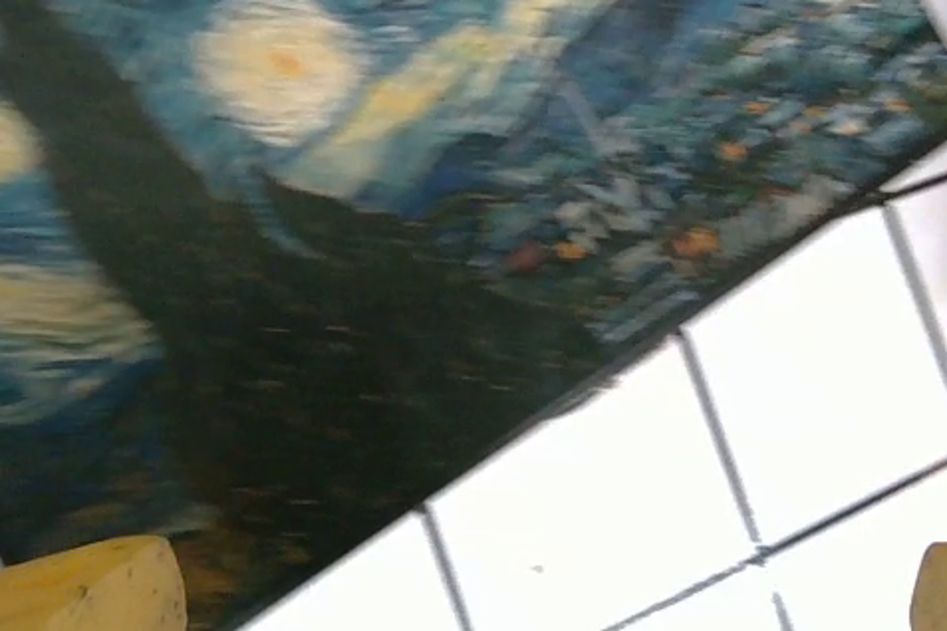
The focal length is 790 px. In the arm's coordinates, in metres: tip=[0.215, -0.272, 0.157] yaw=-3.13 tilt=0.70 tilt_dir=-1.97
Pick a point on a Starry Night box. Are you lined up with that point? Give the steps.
Starry Night box: pixel (364, 110)
Spot straight below the gripper: (441, 518)
Error right in the image ≈ -0.018 m
Error up in the image ≈ 0.081 m
Image right, in the arm's axes = (cos(yaw), sin(yaw)) = (cos(-3.13), sin(-3.13)) = (-1.000, -0.012)
Image up, in the arm's axes = (-sin(yaw), cos(yaw)) = (0.012, -1.000)
Move = error right · image right + error up · image up = -0.018 · (-1.000, -0.012) + 0.081 · (0.012, -1.000) = (0.019, -0.081) m
New position = tip + move = (0.215, -0.272) + (0.019, -0.081) = (0.234, -0.353) m
Distance to move = √(0.019² + (-0.081)²) = 0.083 m
Lined up (within 0.02 m)? 0.083 ≥ 0.02, so no
